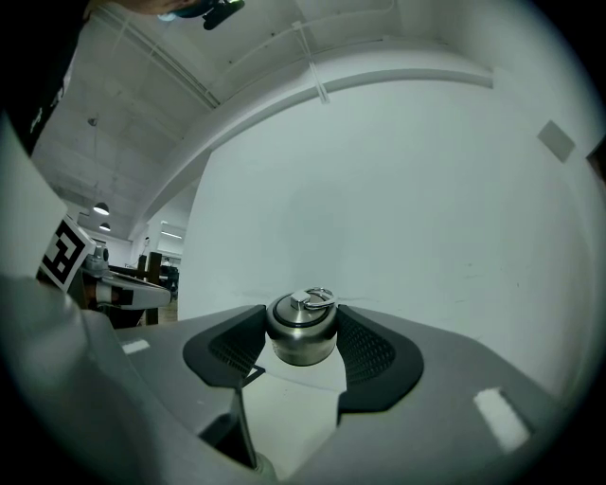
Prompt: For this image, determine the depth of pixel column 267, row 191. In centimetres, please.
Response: 54.4 cm

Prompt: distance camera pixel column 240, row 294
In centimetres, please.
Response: 47.4 cm

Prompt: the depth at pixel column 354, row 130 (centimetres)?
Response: 45.7 cm

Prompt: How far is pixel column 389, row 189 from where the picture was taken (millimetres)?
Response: 358 mm

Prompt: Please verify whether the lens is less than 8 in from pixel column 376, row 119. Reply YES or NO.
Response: NO

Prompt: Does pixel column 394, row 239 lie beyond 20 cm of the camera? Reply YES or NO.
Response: YES

